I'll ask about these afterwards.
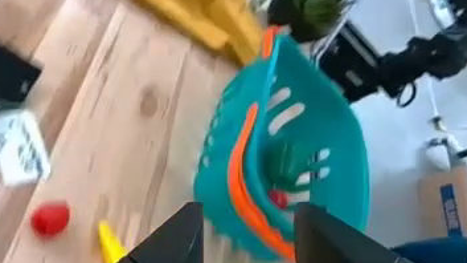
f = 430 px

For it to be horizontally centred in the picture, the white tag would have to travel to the right.
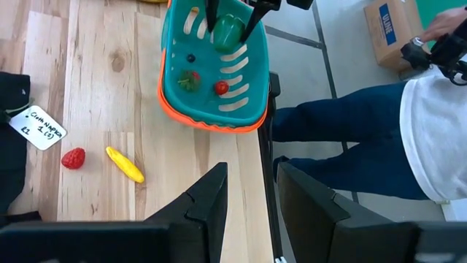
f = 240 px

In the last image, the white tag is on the left.
